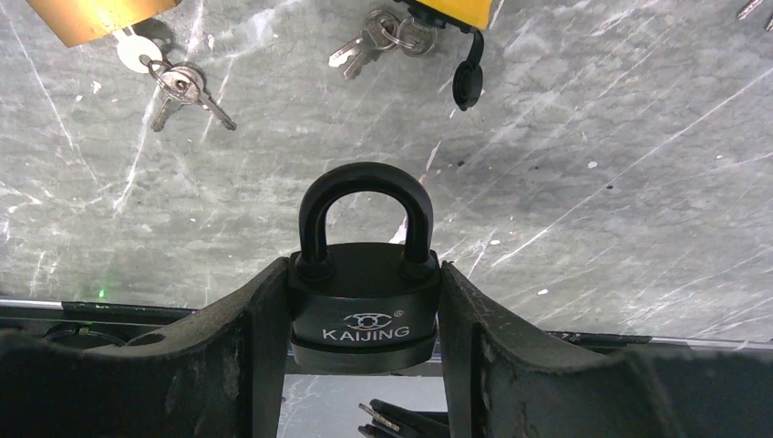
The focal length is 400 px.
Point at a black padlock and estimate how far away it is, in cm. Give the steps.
Position in the image: (363, 296)
Endpoints: (364, 162), (364, 372)
Apparent size = 372 - 162 = 210 px
Real size ≈ 7.1 cm
Distance from the camera = focal length × real size / apparent size = 400 × 7.1 / 210 = 13.5 cm
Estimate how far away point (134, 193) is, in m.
0.26
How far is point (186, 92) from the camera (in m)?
0.21
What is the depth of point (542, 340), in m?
0.08
